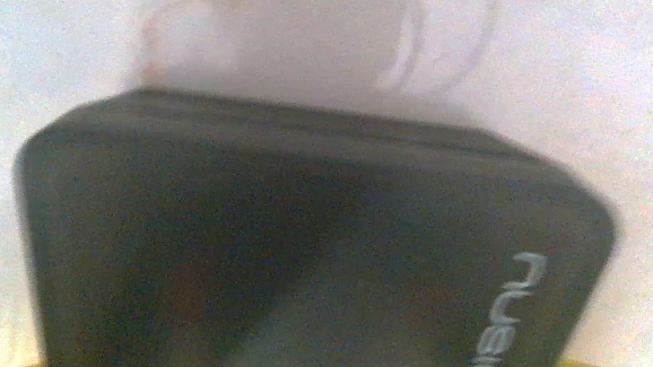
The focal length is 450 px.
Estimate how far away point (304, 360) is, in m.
0.066
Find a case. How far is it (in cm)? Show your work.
Pixel: (302, 314)
Opposite edges: (33, 286), (594, 286)
Apparent size = 594 − 33 = 561 px
Physical size ≈ 8.1 cm
Distance from the camera = focal length × physical size / apparent size = 450 × 8.1 / 561 = 6.5 cm
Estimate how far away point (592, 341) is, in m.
0.092
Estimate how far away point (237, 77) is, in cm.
7.2
